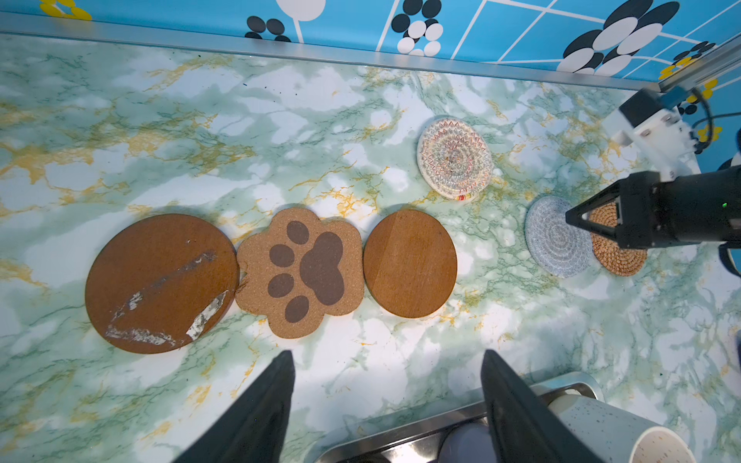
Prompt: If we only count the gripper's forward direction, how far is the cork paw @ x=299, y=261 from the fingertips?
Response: ~15.4 centimeters

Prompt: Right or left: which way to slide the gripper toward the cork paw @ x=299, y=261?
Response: left

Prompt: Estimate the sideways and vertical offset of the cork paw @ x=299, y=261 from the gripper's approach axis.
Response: left 8.4 centimeters, then down 6.8 centimeters

